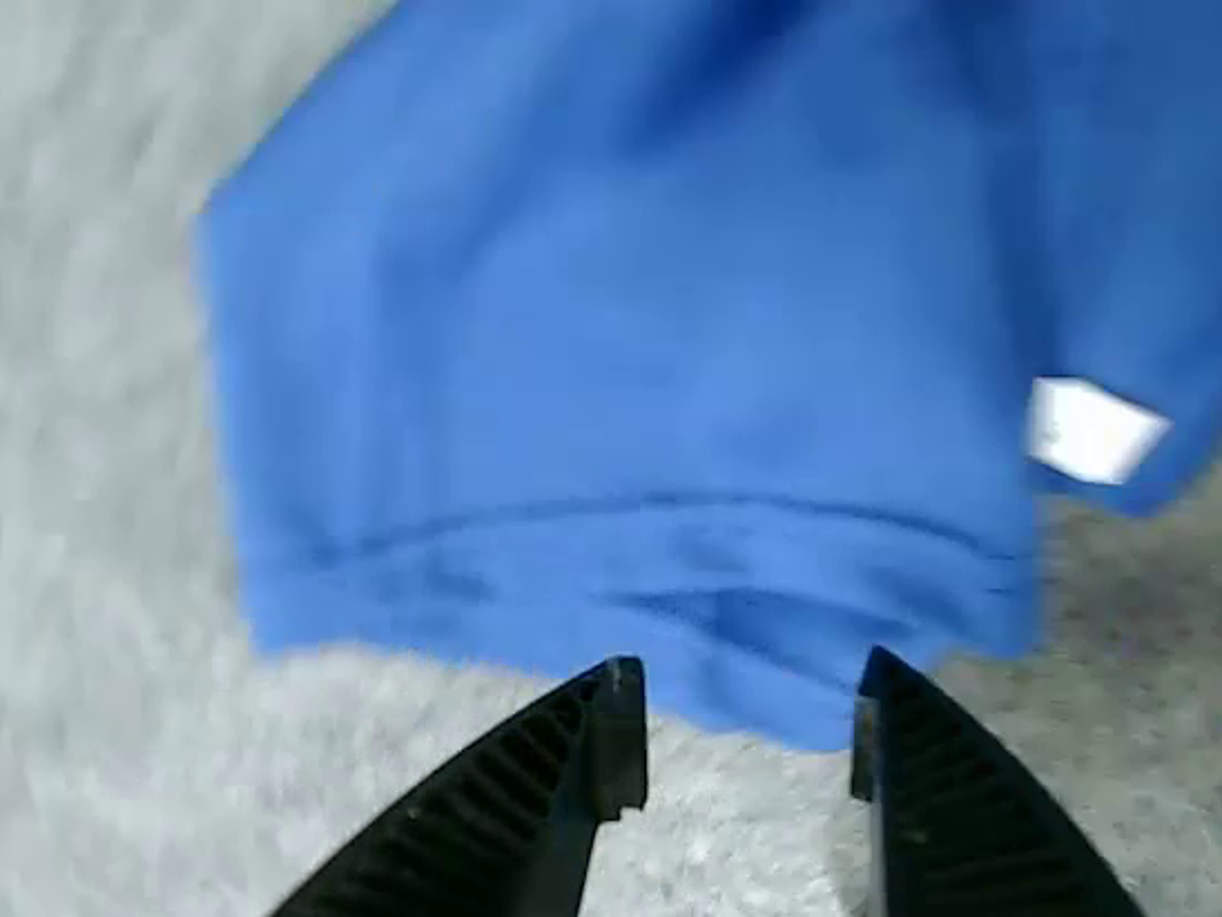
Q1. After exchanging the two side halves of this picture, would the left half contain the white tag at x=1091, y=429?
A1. yes

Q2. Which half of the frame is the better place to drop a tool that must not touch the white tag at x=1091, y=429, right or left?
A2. left

